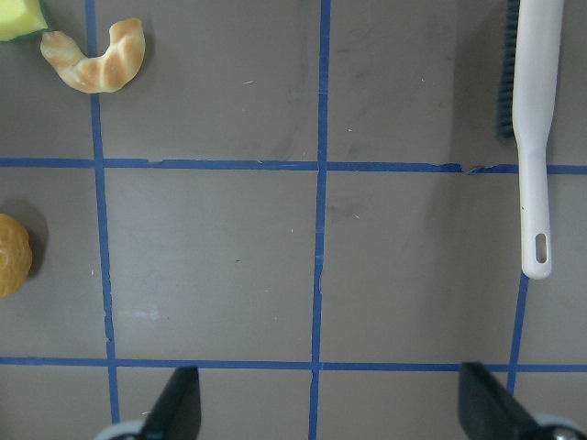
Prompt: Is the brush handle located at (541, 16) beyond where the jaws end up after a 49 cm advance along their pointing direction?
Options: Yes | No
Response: No

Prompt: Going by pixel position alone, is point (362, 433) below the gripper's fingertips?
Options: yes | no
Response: yes

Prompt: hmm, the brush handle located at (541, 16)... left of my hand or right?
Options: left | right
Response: right

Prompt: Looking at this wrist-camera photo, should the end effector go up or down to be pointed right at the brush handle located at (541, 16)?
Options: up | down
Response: up

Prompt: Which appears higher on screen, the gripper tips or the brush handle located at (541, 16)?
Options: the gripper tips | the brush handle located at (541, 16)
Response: the brush handle located at (541, 16)

